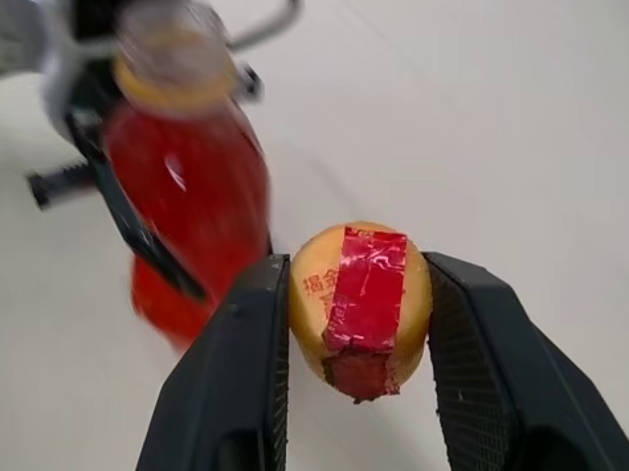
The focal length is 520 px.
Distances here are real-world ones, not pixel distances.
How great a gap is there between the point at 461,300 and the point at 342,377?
2.4 cm

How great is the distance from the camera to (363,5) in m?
0.526

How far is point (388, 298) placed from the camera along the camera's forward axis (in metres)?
0.086

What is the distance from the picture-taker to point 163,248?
179mm

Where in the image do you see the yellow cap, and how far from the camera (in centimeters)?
[360, 307], 8.4 centimeters

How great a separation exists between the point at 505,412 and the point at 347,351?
0.086 ft

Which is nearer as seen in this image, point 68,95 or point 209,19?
point 209,19

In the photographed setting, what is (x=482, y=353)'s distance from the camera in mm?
68

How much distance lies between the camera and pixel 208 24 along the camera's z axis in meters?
0.162

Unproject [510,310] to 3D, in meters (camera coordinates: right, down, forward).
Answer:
(0.027, 0.010, 0.074)

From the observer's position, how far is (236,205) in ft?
0.580

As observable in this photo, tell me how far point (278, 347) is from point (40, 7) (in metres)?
0.242

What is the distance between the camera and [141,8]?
163 millimetres

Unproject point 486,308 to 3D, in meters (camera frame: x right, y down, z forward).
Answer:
(0.024, 0.010, 0.074)

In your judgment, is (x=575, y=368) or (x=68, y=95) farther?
(x=68, y=95)

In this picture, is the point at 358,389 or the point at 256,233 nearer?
the point at 358,389

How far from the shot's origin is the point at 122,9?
0.168 meters

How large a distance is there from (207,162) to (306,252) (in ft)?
0.271
